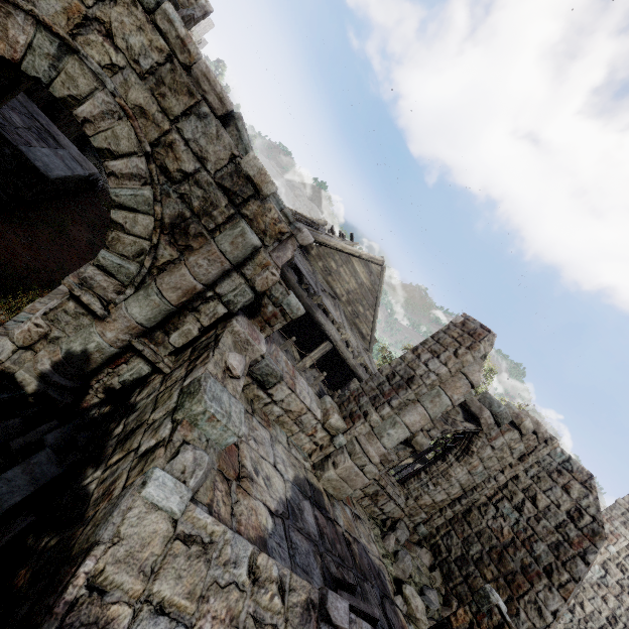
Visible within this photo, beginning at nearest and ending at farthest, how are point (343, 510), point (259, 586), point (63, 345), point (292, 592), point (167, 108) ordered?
point (259, 586) < point (292, 592) < point (167, 108) < point (63, 345) < point (343, 510)

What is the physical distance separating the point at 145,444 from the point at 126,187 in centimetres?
309

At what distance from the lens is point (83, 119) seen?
3.64 m

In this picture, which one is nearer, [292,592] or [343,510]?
[292,592]

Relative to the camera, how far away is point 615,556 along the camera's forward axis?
48.4 feet

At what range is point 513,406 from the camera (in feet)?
33.4

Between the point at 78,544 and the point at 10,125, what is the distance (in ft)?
30.0

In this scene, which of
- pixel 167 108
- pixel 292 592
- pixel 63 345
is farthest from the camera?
pixel 63 345

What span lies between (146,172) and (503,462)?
477 inches

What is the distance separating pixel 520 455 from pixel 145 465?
11324mm

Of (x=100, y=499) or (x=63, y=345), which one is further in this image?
(x=63, y=345)

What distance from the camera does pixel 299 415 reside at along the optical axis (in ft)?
24.8

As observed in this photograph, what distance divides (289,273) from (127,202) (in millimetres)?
8203

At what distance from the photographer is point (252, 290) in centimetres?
497

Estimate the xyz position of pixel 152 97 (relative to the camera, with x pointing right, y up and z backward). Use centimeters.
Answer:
(-189, 254, -374)

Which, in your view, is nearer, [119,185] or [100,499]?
[100,499]

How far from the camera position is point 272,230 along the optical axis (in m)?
4.67

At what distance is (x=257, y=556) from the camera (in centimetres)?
236

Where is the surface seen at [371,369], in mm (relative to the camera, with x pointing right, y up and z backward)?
(2868, -2748, -16256)

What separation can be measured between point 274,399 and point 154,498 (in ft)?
17.1

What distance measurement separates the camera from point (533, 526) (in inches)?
361

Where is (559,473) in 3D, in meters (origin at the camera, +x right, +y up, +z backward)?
(7.37, -4.76, -9.75)

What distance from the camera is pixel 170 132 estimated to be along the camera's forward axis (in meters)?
3.92
